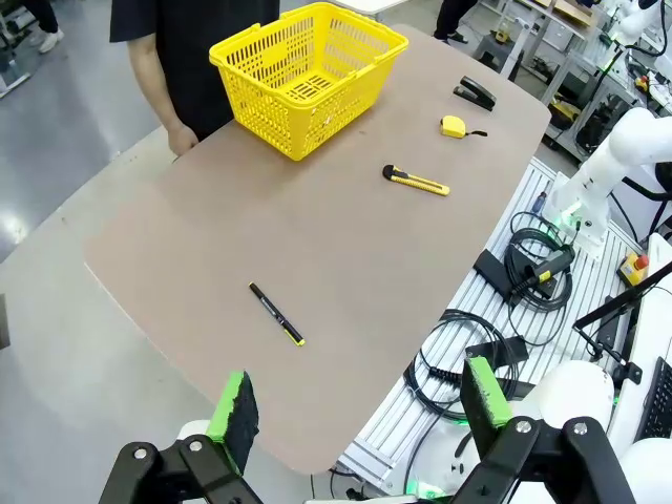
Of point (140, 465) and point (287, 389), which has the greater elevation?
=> point (140, 465)
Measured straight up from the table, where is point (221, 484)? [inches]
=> 19.3 inches
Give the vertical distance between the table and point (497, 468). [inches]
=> 19.9 inches
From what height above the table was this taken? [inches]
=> 23.3 inches
